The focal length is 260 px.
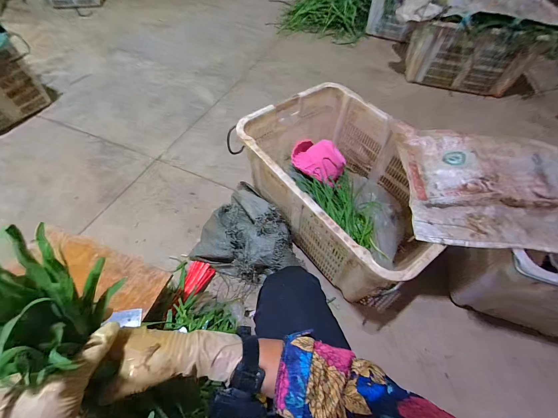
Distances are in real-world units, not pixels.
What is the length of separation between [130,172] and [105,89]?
30.21 inches

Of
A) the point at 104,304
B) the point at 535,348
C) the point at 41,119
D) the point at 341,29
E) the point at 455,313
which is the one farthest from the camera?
the point at 341,29

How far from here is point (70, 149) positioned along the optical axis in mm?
1317

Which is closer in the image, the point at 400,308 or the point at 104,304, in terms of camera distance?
the point at 104,304

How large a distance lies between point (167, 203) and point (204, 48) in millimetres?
1525

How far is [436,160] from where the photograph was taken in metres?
0.819

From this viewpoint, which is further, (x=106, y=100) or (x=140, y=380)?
(x=106, y=100)

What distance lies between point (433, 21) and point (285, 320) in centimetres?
202.1

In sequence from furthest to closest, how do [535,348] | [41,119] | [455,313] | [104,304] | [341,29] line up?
[341,29]
[41,119]
[455,313]
[535,348]
[104,304]

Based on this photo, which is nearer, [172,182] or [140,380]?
[140,380]

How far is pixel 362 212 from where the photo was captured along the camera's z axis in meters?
0.918

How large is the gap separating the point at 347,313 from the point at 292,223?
0.373m

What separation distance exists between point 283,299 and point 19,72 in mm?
1834

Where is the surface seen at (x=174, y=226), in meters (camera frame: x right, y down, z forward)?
(-0.436, 0.073, 1.073)

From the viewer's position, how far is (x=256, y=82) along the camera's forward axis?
1.734 metres

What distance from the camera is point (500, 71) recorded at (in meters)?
1.797

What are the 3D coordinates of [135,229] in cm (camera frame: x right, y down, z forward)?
(-58.5, 8.5, 105.2)

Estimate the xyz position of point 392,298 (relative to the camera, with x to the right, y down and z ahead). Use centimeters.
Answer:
(38.7, 30.5, 87.8)

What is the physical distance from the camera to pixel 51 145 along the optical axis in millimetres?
1333

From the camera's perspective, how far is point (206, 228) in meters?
1.011

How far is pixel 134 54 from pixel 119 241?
1.631 m

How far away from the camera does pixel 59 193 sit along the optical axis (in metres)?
1.145

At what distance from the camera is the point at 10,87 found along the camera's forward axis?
133.2 cm
